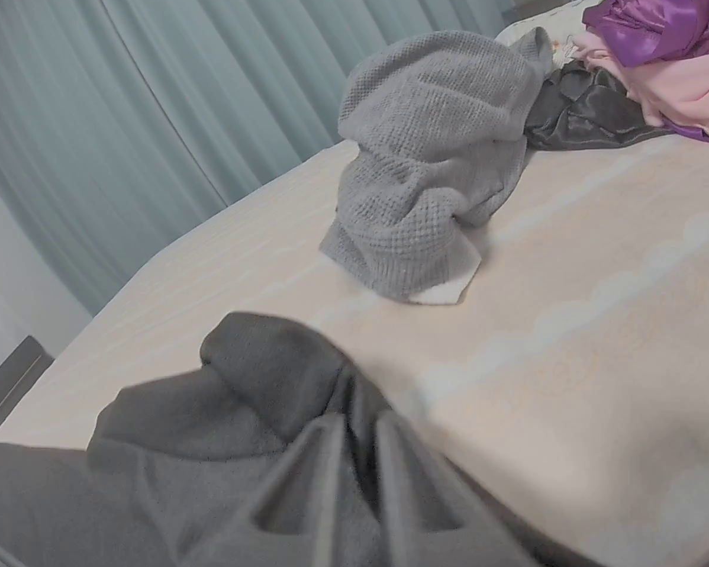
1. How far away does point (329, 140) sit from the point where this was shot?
about 125.1 centimetres
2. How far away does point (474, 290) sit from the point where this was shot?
about 14.5 centimetres
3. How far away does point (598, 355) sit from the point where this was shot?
about 8.8 centimetres
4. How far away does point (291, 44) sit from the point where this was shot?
about 102.0 centimetres
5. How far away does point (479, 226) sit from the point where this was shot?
about 18.2 centimetres
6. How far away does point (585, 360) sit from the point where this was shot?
about 9.0 centimetres
